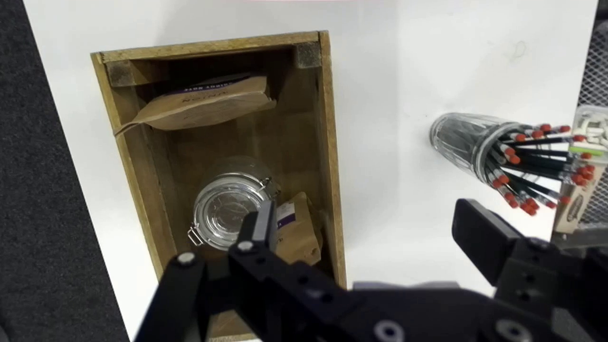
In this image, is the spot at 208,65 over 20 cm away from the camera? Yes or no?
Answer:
yes
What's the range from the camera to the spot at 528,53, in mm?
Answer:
It's 459 mm away.
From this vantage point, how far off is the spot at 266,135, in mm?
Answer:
The depth is 467 mm.
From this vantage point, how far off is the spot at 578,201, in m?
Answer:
About 0.603 m from the camera.
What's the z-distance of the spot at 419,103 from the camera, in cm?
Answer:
47.2 cm or so.
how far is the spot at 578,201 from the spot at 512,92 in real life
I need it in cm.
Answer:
The distance is about 29.7 cm.
